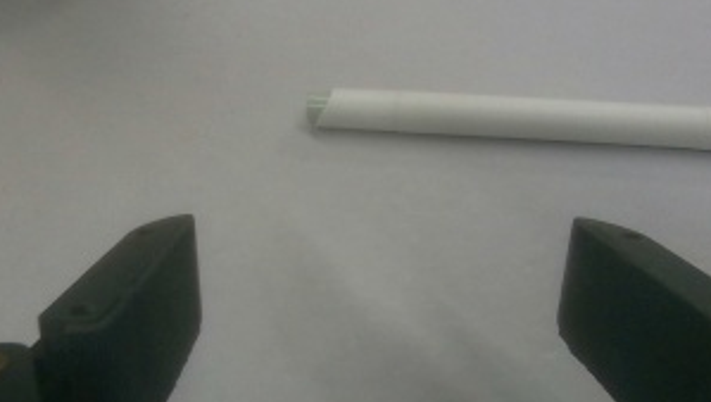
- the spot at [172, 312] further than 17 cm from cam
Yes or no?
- No.
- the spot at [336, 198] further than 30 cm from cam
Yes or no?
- No.
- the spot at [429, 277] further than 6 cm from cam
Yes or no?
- Yes.
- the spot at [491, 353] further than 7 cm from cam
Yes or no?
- Yes.
